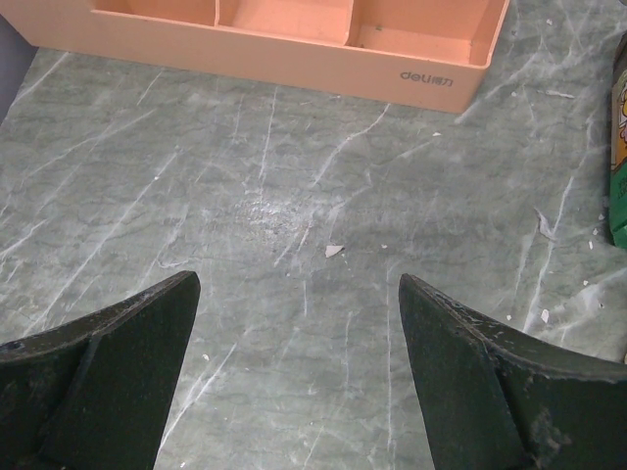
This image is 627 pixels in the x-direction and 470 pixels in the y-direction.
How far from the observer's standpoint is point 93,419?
0.076 m

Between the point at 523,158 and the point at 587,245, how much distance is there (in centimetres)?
6.4

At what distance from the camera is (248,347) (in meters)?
0.214

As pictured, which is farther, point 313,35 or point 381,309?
point 313,35

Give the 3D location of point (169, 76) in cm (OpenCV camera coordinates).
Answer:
(-10.3, -11.6, 27.4)

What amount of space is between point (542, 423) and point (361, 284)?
15.8 centimetres

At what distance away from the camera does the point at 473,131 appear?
0.248 meters

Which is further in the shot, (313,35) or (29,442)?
(313,35)

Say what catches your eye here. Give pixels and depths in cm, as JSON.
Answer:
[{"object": "bare table", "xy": [299, 304], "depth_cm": 22.0}]

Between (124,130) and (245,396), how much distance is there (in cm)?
19.3

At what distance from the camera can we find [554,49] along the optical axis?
0.265 meters

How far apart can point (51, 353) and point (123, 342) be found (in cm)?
2.2

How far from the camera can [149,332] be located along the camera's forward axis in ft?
0.339

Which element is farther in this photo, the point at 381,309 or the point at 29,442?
the point at 381,309

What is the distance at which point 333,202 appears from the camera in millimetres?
238

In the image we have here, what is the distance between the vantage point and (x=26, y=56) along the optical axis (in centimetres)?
28.6

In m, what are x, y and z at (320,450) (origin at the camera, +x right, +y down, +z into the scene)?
(0.004, 0.110, 0.196)

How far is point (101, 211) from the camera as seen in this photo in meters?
0.244
